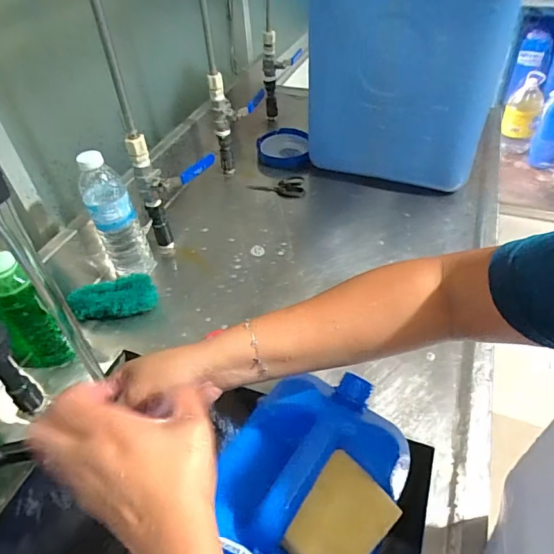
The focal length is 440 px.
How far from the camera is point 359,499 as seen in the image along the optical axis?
38.7cm

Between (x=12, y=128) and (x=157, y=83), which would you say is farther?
(x=157, y=83)

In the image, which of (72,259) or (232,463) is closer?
(232,463)

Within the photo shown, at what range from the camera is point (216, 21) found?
3.258ft

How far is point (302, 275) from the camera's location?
0.700m

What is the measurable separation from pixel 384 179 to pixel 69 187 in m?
0.568

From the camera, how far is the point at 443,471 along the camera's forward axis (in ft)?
1.590

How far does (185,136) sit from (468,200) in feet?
1.811

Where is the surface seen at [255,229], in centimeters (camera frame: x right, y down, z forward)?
(-3.9, -8.6, 79.3)

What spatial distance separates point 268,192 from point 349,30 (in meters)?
0.315

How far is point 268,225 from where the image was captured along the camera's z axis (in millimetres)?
784

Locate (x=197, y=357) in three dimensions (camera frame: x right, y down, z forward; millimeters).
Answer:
(-66, 67, 373)

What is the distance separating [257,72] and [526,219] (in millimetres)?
1604

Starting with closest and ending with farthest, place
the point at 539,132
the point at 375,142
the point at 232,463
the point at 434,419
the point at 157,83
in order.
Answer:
the point at 232,463, the point at 434,419, the point at 375,142, the point at 157,83, the point at 539,132

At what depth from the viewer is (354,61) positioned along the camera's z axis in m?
0.707

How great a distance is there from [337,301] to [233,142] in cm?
75.9

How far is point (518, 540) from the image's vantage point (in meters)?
0.278

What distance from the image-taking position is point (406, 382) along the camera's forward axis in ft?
1.840

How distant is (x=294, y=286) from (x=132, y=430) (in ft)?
1.385

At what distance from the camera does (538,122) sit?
2.293 m

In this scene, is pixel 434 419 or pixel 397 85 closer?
pixel 434 419

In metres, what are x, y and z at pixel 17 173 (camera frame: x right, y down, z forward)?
(-0.369, -0.148, 0.645)

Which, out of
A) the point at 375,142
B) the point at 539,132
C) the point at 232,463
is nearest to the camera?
the point at 232,463
